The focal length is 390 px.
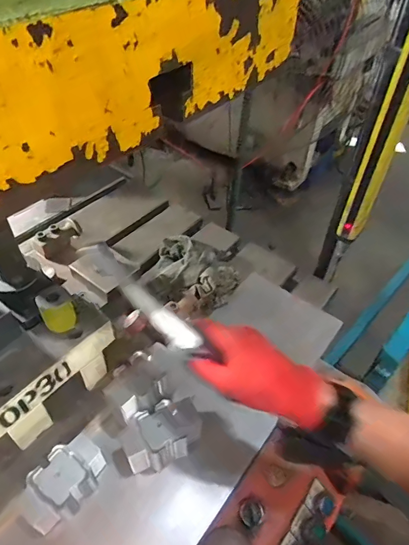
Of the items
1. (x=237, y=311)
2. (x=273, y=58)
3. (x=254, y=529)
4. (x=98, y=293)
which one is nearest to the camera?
(x=273, y=58)

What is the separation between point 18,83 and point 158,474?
19.83 inches

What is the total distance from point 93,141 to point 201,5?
0.354 feet

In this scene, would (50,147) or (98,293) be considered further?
(98,293)

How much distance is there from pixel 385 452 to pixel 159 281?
0.48 metres

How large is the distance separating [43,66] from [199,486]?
515 millimetres

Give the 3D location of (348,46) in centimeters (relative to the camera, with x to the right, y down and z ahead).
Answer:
(68.3, -107.6, 184.8)

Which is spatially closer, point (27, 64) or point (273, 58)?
point (27, 64)

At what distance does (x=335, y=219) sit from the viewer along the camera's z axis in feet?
2.38

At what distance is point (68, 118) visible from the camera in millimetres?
198

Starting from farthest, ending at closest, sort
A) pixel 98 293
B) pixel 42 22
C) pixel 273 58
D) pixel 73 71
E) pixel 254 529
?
pixel 98 293, pixel 254 529, pixel 273 58, pixel 73 71, pixel 42 22

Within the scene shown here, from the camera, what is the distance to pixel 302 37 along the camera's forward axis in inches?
82.01

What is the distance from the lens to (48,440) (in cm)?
53.3

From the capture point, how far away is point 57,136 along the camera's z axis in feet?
0.65

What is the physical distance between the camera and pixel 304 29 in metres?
2.06

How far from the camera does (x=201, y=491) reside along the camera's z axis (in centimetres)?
51.6

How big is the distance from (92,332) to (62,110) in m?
0.37

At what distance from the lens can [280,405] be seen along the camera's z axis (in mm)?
374

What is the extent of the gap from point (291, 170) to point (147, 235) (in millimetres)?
1728

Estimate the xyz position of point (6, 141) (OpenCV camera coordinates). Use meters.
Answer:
(-0.091, -0.060, 0.179)

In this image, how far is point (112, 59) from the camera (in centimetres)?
20.3

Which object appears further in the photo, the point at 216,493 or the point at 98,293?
the point at 98,293

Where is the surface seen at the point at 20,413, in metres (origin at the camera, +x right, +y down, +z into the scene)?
(-0.226, 0.174, 0.478)
